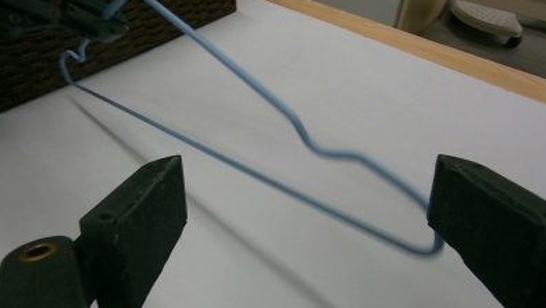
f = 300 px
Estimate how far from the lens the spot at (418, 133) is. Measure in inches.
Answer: The spot at (418, 133) sits about 12.1 in away.
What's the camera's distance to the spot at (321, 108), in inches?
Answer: I'd estimate 13.4 in.
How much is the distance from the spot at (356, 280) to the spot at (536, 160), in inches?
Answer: They're about 8.6 in apart.
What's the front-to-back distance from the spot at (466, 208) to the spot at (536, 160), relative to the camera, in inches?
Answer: The gap is 7.8 in.
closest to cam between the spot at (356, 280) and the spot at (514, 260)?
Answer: That's the spot at (514, 260).
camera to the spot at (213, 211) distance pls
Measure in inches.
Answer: Maybe 10.2 in.
